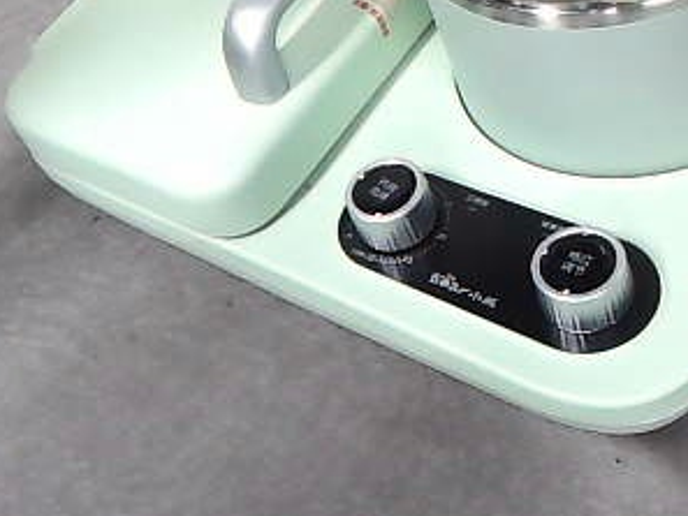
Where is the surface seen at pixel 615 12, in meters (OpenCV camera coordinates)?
(0.087, -0.079, 0.337)

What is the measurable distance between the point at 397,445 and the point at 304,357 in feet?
0.211

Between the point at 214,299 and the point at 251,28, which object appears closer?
the point at 251,28

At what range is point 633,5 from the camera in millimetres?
335

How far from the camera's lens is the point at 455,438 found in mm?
420

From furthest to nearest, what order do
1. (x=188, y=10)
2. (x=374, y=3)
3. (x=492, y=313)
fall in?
1. (x=188, y=10)
2. (x=374, y=3)
3. (x=492, y=313)

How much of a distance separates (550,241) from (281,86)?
0.439 feet

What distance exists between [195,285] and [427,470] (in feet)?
0.521

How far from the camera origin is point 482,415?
423mm

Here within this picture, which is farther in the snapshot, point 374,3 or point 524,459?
point 374,3

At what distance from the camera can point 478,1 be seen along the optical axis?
36.1 centimetres

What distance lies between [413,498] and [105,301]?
0.198 meters

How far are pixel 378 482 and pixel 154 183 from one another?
156 mm

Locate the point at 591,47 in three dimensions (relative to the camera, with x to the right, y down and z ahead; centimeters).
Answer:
(8.3, -7.1, 35.0)

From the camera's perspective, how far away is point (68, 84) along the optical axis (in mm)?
490

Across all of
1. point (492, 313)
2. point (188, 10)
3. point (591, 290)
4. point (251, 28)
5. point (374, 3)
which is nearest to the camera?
point (591, 290)

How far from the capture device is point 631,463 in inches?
15.45

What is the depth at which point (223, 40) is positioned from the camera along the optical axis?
0.428 metres

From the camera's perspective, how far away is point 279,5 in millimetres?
425

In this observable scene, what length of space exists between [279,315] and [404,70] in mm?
127

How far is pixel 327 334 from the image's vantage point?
0.469m

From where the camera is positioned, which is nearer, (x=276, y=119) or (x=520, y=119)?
(x=520, y=119)

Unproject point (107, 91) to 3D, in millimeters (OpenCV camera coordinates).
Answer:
(-108, -77, 478)
